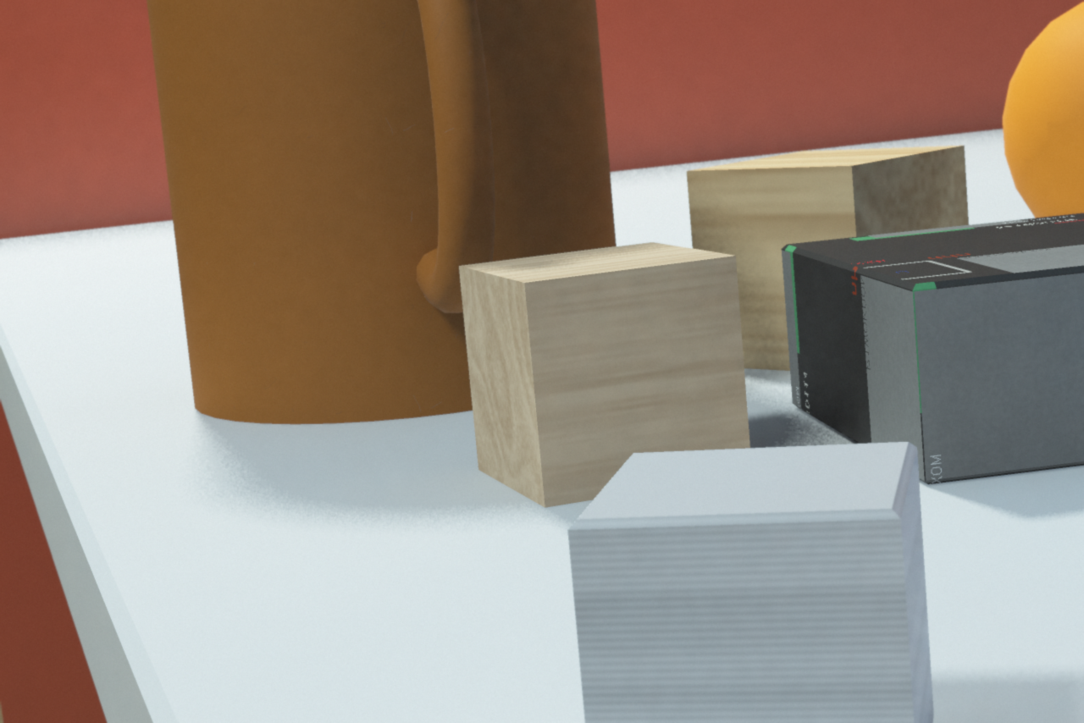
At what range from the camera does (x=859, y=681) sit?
168 millimetres

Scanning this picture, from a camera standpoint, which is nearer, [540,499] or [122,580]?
[122,580]

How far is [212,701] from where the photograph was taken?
223 mm

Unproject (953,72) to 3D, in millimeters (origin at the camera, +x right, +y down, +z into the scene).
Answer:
(224, -158, 1107)

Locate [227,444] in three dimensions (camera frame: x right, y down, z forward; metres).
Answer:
(-0.058, 0.015, 0.376)

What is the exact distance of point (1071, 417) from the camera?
29.5 centimetres

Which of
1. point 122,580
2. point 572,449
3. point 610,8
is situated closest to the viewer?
point 122,580

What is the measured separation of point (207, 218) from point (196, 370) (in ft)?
0.112

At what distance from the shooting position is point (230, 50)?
38.3 cm

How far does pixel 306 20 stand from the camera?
37.6 centimetres

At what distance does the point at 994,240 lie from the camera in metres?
0.335

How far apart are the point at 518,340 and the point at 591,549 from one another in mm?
133

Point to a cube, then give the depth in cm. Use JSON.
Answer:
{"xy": [601, 363], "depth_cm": 30.1}

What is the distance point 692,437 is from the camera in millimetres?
308

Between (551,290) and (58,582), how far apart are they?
0.747 meters

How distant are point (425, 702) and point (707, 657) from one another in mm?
54

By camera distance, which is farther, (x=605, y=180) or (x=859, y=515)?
(x=605, y=180)

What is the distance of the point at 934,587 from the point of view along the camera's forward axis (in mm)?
241
